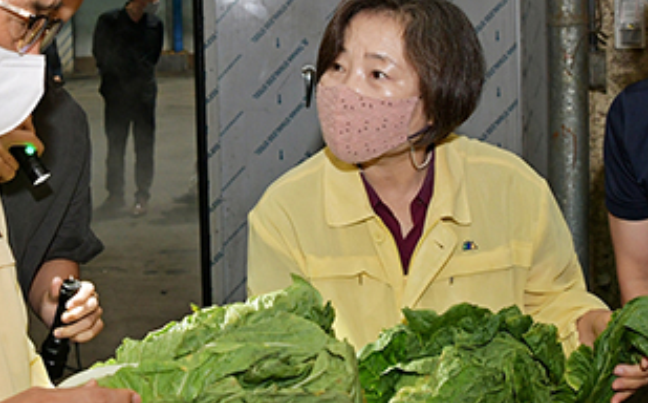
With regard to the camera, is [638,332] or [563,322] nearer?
[638,332]

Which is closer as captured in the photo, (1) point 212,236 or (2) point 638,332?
(2) point 638,332

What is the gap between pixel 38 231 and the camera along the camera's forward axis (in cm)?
299

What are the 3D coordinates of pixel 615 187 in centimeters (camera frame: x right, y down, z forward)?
(85, -4, 280)

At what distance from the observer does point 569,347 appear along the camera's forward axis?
2483 mm

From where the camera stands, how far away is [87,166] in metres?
3.14

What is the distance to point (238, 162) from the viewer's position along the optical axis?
5.41 m

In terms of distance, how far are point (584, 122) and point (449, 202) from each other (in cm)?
256

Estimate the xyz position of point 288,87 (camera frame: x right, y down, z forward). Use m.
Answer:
(-0.20, -0.64, 5.37)

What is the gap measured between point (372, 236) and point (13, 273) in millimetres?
944

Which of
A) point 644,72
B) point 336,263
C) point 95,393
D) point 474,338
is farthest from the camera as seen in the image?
point 644,72

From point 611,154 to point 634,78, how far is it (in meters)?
2.13

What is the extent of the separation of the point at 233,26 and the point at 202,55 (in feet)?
0.78

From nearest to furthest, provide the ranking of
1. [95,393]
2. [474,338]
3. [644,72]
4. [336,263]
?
[95,393] → [474,338] → [336,263] → [644,72]

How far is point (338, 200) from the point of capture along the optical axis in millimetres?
2582

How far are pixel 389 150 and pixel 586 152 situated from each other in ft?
8.66

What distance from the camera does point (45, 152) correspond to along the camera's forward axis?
3.00 metres

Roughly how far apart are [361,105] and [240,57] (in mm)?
2950

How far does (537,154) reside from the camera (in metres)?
5.27

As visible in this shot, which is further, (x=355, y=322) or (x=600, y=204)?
(x=600, y=204)

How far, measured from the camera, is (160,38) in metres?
10.1

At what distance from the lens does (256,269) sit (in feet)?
8.44

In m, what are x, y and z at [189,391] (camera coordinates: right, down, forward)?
(-0.24, 0.34, 1.70)
